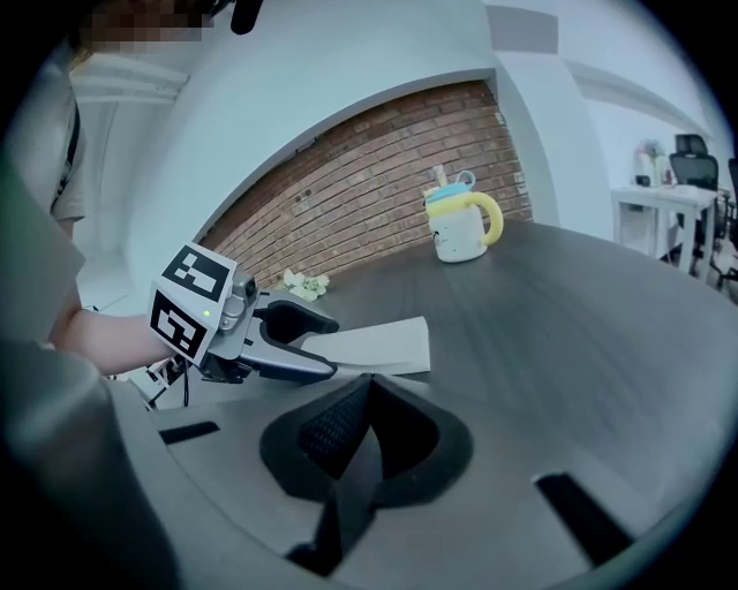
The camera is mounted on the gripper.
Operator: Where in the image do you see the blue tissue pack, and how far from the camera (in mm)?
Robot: I don't see a blue tissue pack.
